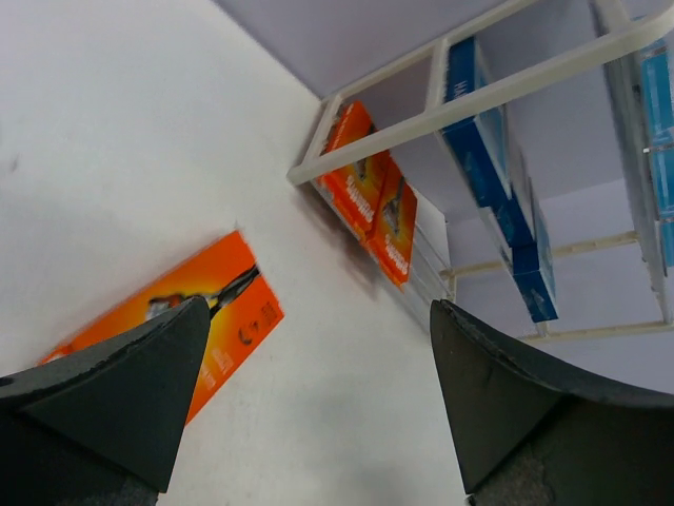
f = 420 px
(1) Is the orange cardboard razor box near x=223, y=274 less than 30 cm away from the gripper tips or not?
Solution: yes
